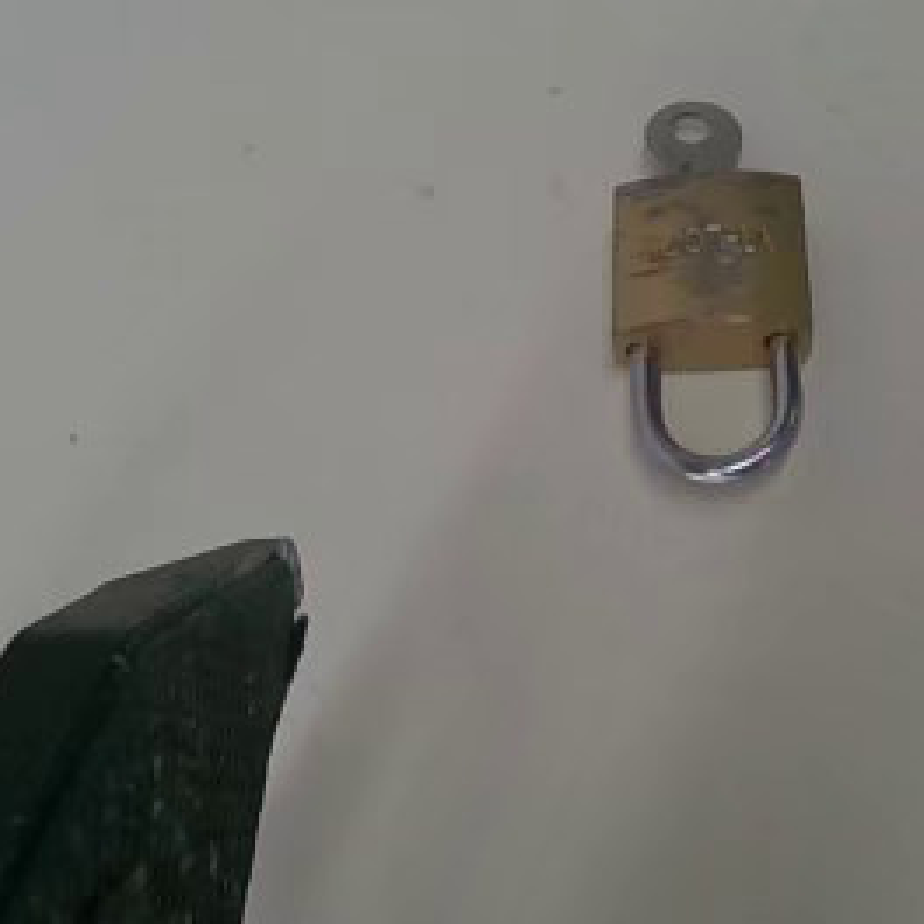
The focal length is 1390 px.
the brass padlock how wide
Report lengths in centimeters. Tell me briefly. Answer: Best guess: 2.3 centimetres.
